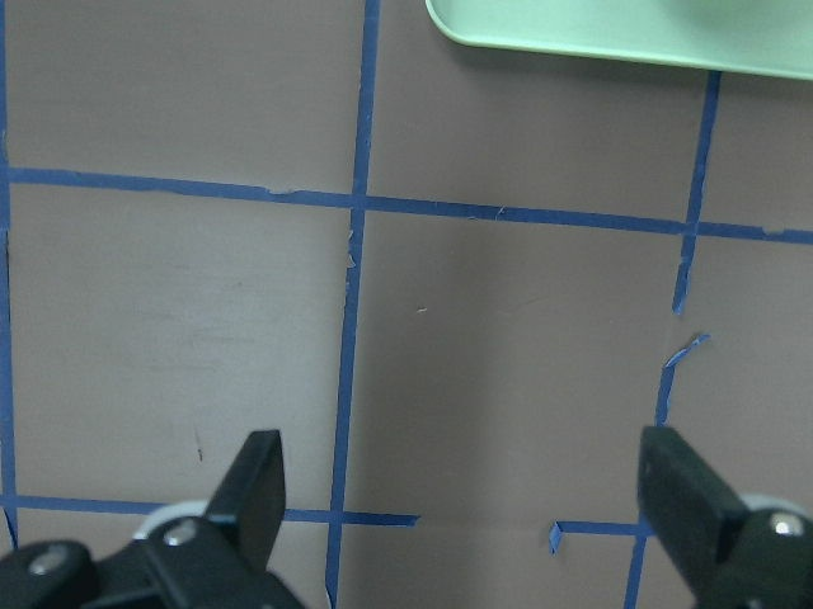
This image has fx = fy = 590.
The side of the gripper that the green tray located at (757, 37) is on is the right.
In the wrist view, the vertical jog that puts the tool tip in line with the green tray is 166 mm up.
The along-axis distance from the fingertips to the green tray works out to 293 mm.
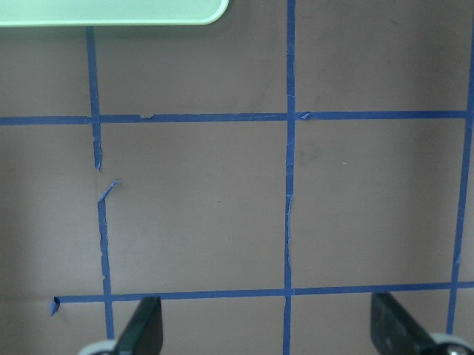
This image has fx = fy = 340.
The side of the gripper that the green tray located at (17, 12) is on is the left.
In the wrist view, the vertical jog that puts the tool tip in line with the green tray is 226 mm up.
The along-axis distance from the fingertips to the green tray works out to 261 mm.
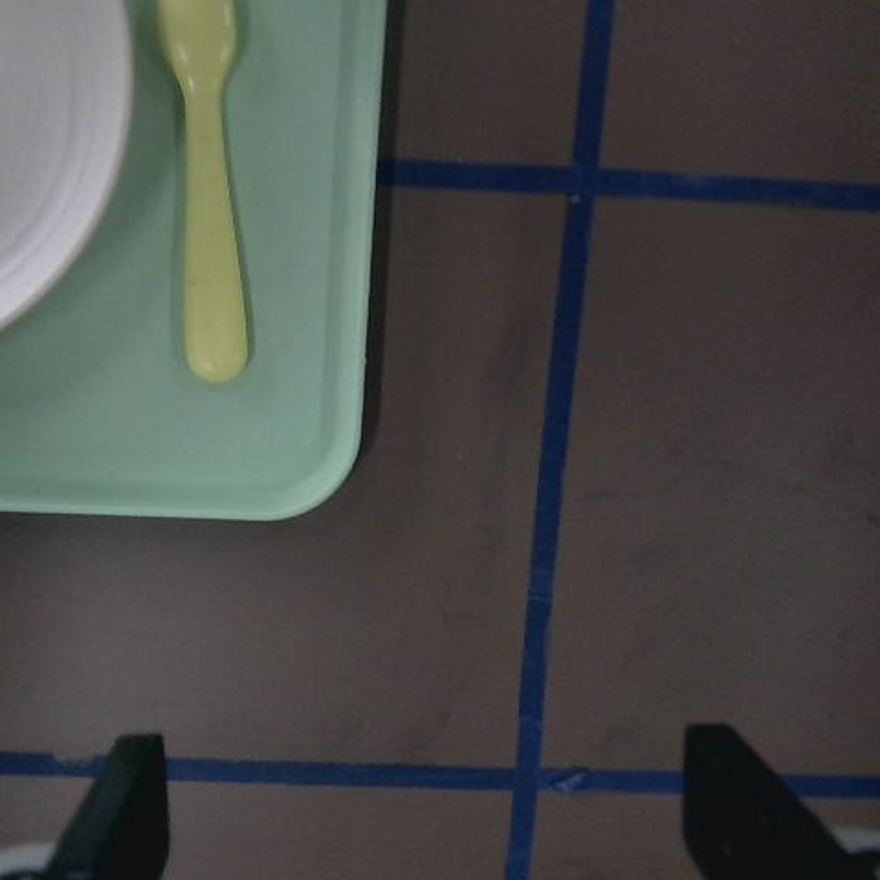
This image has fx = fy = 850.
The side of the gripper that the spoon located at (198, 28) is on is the left.
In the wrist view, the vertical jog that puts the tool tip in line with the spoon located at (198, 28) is 187 mm up.
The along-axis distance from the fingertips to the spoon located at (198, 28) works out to 154 mm.
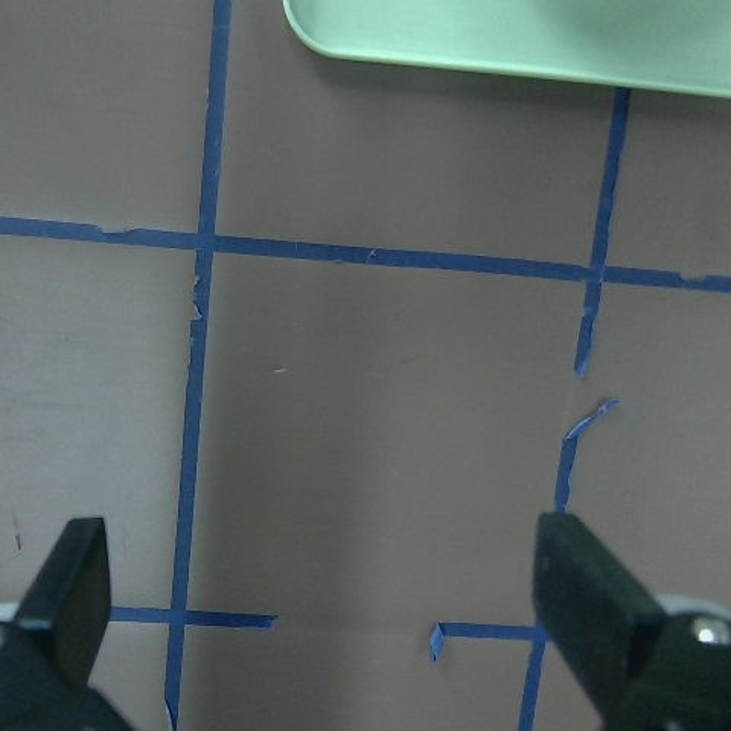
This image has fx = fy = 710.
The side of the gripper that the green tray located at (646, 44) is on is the right.
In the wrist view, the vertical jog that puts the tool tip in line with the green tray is 168 mm up.
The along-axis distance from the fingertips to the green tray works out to 301 mm.
